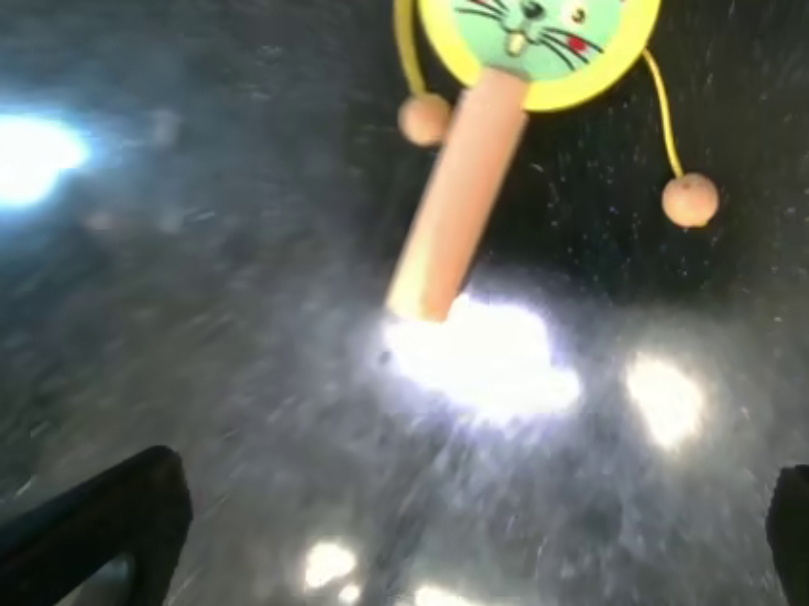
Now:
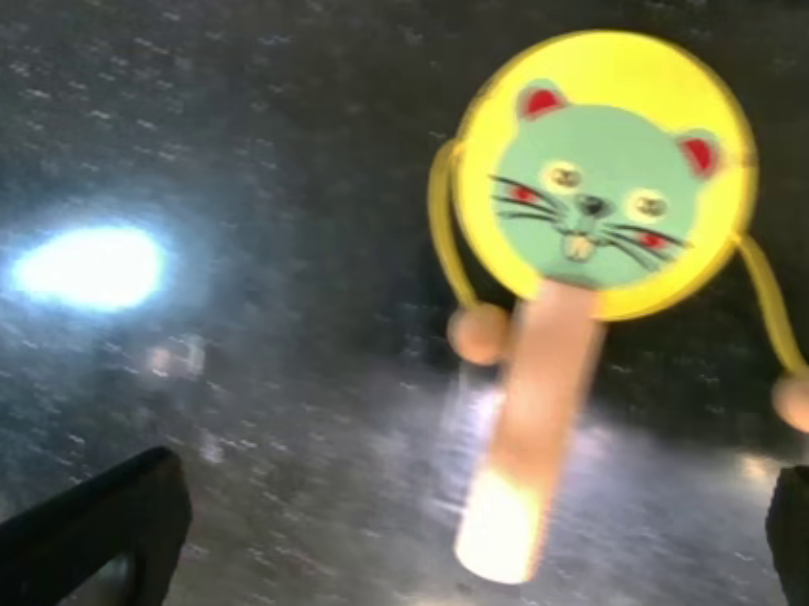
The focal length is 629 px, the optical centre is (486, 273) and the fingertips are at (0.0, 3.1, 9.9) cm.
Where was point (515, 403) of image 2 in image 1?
[448, 172]
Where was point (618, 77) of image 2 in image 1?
out of view
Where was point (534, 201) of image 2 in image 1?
[485, 1]
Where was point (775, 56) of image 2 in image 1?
out of view
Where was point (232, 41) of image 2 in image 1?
out of view
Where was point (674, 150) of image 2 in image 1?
out of view
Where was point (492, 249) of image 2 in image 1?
[444, 39]
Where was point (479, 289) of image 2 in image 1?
[429, 79]
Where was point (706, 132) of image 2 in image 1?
out of view
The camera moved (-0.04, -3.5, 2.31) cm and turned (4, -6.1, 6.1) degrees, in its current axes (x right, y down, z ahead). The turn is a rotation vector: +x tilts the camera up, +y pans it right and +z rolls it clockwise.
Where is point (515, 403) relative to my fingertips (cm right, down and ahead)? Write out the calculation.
Same point in image 1: (448, 172)
Lens distortion: small
Without the rotation = (448, 172) rotated by (-4, 6.1, -6.1) degrees = (507, 218)
Shift in y = 218 - 403 = -185 px
Pixels from centre = 218 - 273 = -55 px
Depth = (focal length * move down - pixels from centre * move ahead) / shift = (629 * (-3.5) - (-55) * 2.31) / (-185) = (-2201.5 - (-127.05)) / (-185) = -2074.45 / (-185) = 11.2 cm
Right of the camera = (x - centre x) * depth / focal length = (515 - 486) * 11.2 / 629 = 0.5 cm
Down from the camera = (y - centre y) * depth / focal length = (403 - 273) * 11.2 / 629 = 2.3 cm
Offset = (right, down, depth) - fingertips = (0.5, 2.3, 11.2) - (0.0, 3.1, 9.9) = (0.5, -0.8, 1.3) cm
Between the fingers? maybe
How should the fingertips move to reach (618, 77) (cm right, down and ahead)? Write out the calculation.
Same point in image 1: out of view, so can't triangulate
Depth: about 10.2 cm
Right of the camera = (x - centre x) * depth / focal length = (618 - 486) * 10.2 / 629 = 2.1 cm
Down from the camera = (y - centre y) * depth / focal length = (77 - 273) * 10.2 / 629 = -3.2 cm
Offset = (right, down, depth) - fingertips = (2.1, -3.2, 10.2) - (0.0, 3.1, 9.9) = (2.1, -6.3, 0.3) cm
Between the fingers? no
